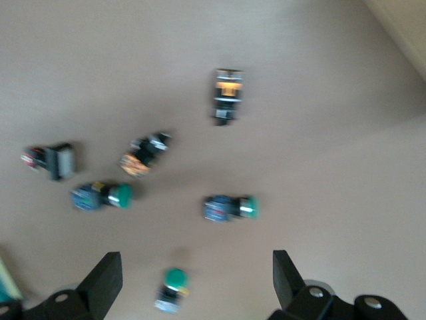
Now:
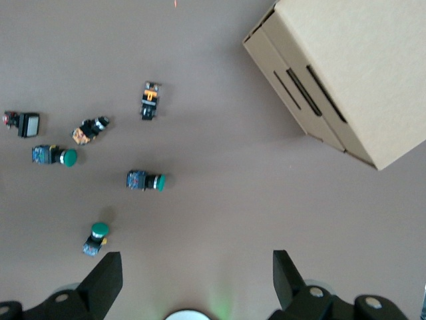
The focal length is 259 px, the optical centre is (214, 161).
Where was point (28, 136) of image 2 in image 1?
[62, 177]
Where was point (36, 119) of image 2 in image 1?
[68, 151]
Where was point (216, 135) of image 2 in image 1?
[321, 129]
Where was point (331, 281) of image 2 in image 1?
out of view
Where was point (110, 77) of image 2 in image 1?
[162, 72]
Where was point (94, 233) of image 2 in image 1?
[172, 287]
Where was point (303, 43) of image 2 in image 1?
out of view
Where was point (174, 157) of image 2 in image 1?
[264, 169]
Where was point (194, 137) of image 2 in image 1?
[291, 136]
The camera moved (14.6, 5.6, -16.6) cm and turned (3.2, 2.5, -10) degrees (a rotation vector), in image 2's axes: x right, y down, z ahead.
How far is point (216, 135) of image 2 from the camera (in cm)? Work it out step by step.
Match in image 1: (321, 129)
Lens distortion: small
Corrected for the turn = (321, 129) rotated by (-3.2, -2.5, 10) degrees = (310, 162)
Parallax in x = 310 - 216 = 94 px
Pixels from centre = 310 - 214 = 96 px
Depth = (focal length * move right - pixels from centre * move ahead) / parallax = (259 * 14.6 - 96 * (-16.6)) / 94 = (3781.4 - (-1593.6)) / 94 = 5375 / 94 = 57.2 cm
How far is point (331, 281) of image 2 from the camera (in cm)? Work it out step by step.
Match in image 1: out of view, so can't triangulate
Depth by eye ~ 69.4 cm
